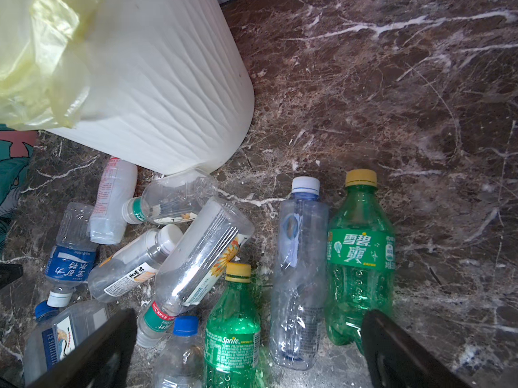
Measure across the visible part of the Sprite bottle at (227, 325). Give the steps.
True span: about 5.9 cm
Edge pixels: (206, 324), (260, 327)
Apparent span = sqrt((260 - 206)^2 + (327 - 324)^2) = 54 px
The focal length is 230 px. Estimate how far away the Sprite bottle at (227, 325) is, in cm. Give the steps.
Depth = focal length * true span / apparent span = 230 * 5.9 / 54 = 25.1 cm
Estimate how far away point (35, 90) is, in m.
0.143
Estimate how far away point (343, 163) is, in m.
0.293
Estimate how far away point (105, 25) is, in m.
0.147
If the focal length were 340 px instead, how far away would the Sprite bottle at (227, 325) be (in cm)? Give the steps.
Depth = focal length * true span / apparent span = 340 * 5.9 / 54 = 37.1 cm
